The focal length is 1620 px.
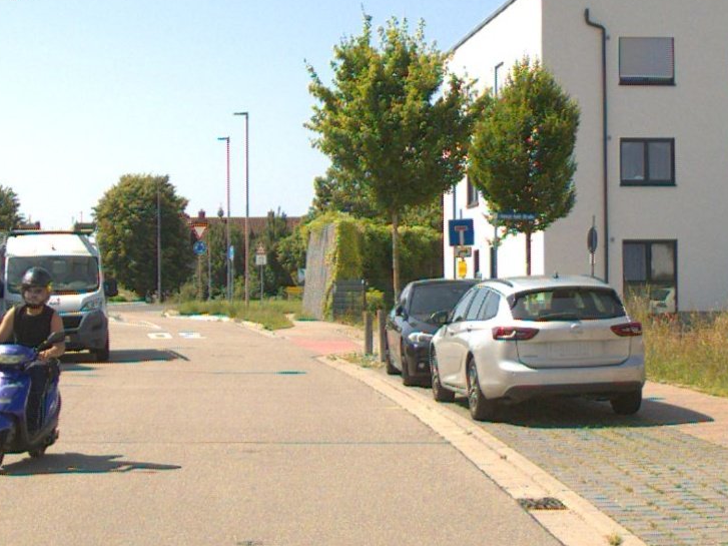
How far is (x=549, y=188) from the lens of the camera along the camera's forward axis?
127ft

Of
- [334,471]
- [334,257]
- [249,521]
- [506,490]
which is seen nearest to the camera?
[249,521]

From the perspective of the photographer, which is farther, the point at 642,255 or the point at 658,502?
the point at 642,255

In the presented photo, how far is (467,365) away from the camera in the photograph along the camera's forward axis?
1810cm

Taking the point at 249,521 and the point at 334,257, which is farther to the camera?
the point at 334,257

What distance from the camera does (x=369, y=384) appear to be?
24.0m

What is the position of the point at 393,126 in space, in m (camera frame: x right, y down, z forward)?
(0.53, -2.58, 29.84)

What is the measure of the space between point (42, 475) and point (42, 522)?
255 cm

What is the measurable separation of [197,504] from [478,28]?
1807 inches

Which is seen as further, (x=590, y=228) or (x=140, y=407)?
(x=590, y=228)

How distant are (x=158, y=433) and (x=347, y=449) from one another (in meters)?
2.44

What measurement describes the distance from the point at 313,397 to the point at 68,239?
12.3 m

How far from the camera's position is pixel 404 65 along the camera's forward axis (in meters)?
30.6

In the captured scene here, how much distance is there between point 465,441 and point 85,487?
4620 mm

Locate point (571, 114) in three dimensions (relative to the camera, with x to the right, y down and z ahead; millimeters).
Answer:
(4878, -3558, 37981)

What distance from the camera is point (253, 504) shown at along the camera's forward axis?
11.3 meters

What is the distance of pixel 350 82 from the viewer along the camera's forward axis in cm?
3011

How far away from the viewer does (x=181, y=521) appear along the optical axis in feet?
34.2

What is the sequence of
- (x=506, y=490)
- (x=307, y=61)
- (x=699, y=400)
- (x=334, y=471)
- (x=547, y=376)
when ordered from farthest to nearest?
(x=307, y=61)
(x=699, y=400)
(x=547, y=376)
(x=334, y=471)
(x=506, y=490)

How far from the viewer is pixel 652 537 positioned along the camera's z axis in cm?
966

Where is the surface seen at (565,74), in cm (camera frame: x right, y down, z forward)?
(588, -553, 4720)

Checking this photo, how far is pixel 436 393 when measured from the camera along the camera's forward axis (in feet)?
69.8

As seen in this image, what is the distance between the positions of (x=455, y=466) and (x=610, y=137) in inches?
1370
